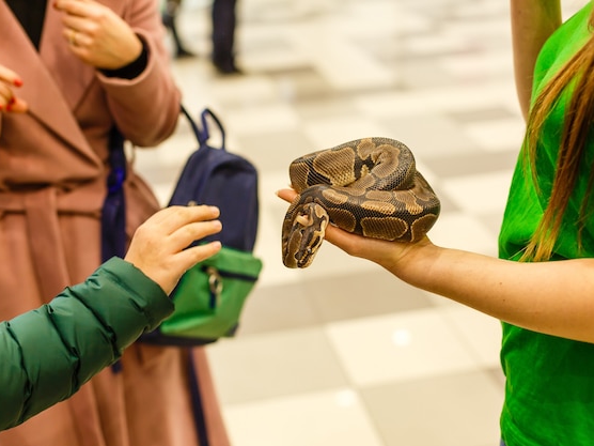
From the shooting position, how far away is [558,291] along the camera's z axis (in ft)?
2.93

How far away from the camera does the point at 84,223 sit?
1596mm

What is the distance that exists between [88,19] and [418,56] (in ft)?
16.2

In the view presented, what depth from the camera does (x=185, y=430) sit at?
6.11 ft

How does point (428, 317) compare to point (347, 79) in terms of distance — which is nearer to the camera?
point (428, 317)

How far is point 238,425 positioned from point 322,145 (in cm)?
232

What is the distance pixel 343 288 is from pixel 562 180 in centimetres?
231

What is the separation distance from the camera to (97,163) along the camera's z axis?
1.59 m

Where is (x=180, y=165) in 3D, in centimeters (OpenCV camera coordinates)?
(-70, -35, 444)

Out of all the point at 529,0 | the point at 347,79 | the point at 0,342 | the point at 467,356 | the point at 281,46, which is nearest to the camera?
the point at 0,342

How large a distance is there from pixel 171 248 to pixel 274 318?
1.94m

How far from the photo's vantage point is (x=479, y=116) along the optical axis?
4.88 meters

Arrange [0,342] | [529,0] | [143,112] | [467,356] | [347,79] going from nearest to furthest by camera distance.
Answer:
1. [0,342]
2. [529,0]
3. [143,112]
4. [467,356]
5. [347,79]

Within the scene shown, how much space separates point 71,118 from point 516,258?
930 millimetres

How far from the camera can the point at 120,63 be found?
157 cm

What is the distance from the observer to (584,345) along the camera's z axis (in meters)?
1.03

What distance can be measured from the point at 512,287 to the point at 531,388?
24 cm

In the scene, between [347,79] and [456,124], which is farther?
[347,79]

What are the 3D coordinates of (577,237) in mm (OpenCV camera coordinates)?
(366, 20, 962)

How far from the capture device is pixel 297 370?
2.74 metres

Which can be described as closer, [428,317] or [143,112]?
[143,112]

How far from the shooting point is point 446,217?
3.66 metres

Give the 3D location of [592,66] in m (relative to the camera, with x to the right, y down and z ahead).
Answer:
(0.35, -0.18, 0.86)
